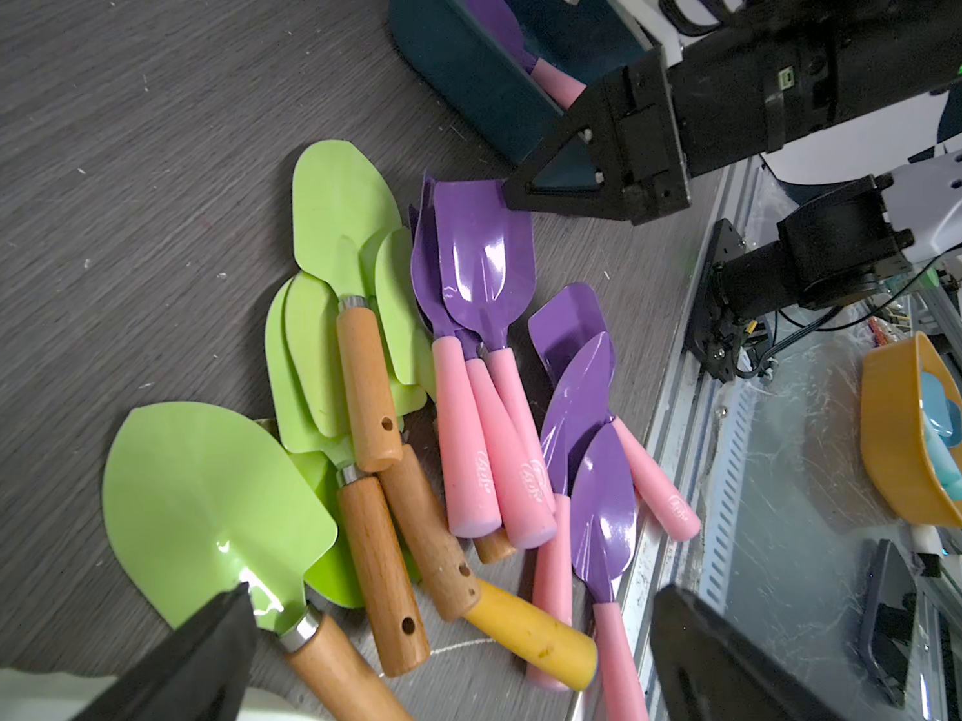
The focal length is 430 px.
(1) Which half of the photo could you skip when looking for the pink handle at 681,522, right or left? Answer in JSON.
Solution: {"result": "left"}
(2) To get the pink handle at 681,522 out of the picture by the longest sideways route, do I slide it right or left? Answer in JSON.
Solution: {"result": "left"}
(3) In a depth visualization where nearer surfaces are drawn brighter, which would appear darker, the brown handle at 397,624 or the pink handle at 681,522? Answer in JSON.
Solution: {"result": "the pink handle"}
